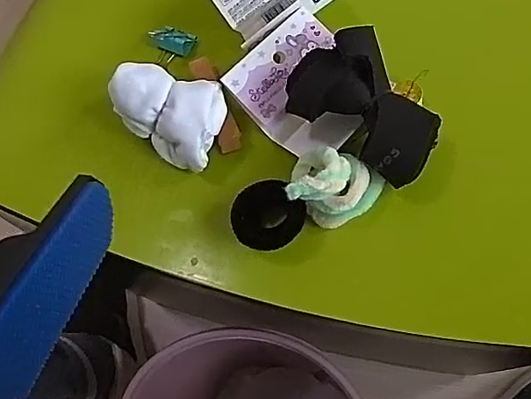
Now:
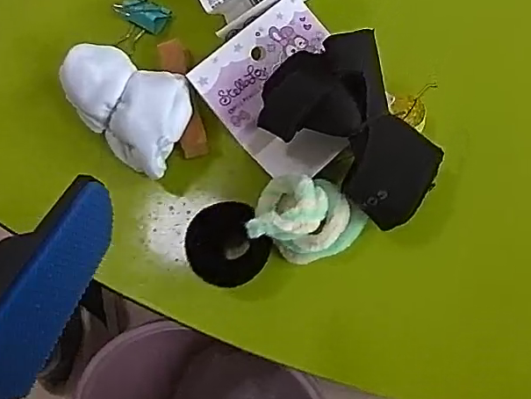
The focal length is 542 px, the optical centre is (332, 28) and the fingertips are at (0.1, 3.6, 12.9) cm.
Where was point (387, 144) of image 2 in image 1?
[393, 116]
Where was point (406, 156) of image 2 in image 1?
[410, 123]
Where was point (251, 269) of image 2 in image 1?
[289, 235]
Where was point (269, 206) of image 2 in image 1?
[302, 174]
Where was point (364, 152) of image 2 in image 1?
[375, 124]
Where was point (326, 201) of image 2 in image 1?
[348, 166]
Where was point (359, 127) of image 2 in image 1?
[369, 102]
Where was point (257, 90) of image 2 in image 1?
[281, 86]
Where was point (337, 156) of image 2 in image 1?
[353, 134]
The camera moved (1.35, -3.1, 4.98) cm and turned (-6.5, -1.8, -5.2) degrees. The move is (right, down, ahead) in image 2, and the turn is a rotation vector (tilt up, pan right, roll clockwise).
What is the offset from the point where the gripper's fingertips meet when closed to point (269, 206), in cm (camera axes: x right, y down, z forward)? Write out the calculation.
In image 1: (302, 174)
Lens distortion: small
Corrected for the turn = (302, 174) rotated by (6.5, 1.8, 5.2) degrees = (310, 107)
Shift in y = 107 - 206 = -99 px
Pixels from centre = 107 - 28 = 79 px
Depth = (focal length * move down - pixels from centre * move ahead) / shift = (542 * (-3.1) - 79 * 4.98) / (-99) = (-1680.2 - 393.42) / (-99) = -2073.62 / (-99) = 20.9 cm
Right of the camera: about -2.5 cm
Down from the camera: about 7.1 cm
From the fingertips = (right, down, depth) - fingertips = (-2.5, 7.1, 20.9) - (0.1, 3.6, 12.9) = (-2.6, 3.5, 8.0) cm
Between the fingers? no
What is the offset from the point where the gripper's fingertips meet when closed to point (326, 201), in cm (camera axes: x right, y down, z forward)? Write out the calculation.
In image 1: (348, 166)
Lens distortion: small
Corrected for the turn = (348, 166) rotated by (6.5, 1.8, 5.2) degrees = (355, 104)
Shift in y = 104 - 201 = -97 px
Pixels from centre = 104 - 28 = 76 px
Depth = (focal length * move down - pixels from centre * move ahead) / shift = (542 * (-3.1) - 76 * 4.98) / (-97) = (-1680.2 - 378.48) / (-97) = -2058.68 / (-97) = 21.2 cm
Right of the camera: about -0.3 cm
Down from the camera: about 7.0 cm
From the fingertips = (right, down, depth) - fingertips = (-0.3, 7.0, 21.2) - (0.1, 3.6, 12.9) = (-0.4, 3.4, 8.3) cm
Between the fingers? no
